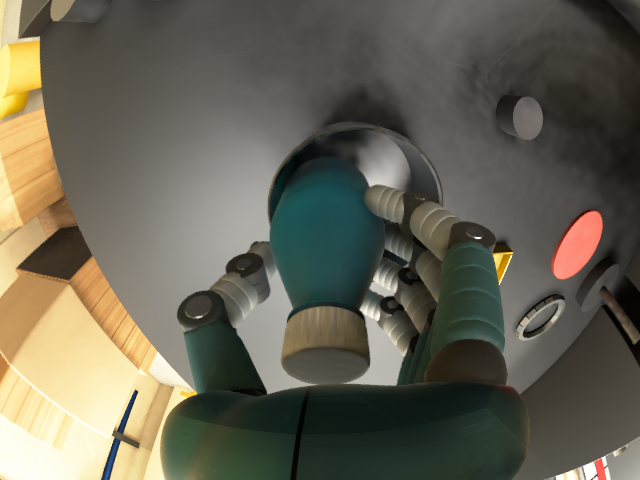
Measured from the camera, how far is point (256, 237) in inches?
9.56

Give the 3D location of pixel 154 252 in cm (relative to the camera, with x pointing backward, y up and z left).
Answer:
(-26.3, -1.6, 20.8)

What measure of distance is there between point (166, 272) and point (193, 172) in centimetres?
15.3

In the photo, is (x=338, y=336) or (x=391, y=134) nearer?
(x=338, y=336)

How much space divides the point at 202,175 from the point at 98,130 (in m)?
0.152

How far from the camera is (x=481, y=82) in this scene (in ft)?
0.483

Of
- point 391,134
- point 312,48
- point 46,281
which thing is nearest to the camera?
point 391,134

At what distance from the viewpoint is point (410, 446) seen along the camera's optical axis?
0.88 inches

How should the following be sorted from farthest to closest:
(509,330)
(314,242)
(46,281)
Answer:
(46,281), (509,330), (314,242)

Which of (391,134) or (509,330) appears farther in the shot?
(509,330)

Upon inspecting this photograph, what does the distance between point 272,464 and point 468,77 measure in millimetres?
242

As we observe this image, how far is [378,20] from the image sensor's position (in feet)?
0.431

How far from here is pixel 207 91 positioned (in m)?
0.166

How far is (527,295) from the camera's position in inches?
10.90

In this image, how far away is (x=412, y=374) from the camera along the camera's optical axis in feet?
0.272

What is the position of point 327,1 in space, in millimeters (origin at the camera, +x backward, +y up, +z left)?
(-125, 179, -6)

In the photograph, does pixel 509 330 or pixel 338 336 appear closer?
pixel 338 336

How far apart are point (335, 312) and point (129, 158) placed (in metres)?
0.262

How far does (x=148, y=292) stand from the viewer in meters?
0.307

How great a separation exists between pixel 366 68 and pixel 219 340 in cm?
19.7

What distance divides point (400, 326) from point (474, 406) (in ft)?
0.343

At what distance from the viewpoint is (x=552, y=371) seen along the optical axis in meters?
0.434

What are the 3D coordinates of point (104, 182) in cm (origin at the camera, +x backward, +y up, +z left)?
(-21.1, 6.9, 25.8)
